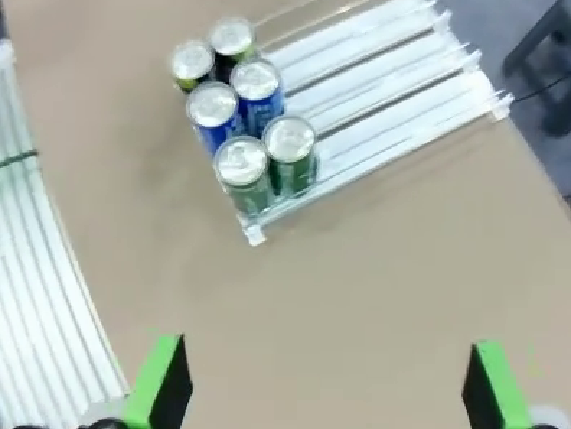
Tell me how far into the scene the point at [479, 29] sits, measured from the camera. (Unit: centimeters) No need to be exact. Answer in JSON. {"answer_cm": 169}
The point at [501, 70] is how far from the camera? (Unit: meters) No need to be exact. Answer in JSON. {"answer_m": 1.64}
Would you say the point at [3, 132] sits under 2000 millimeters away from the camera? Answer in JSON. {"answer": true}
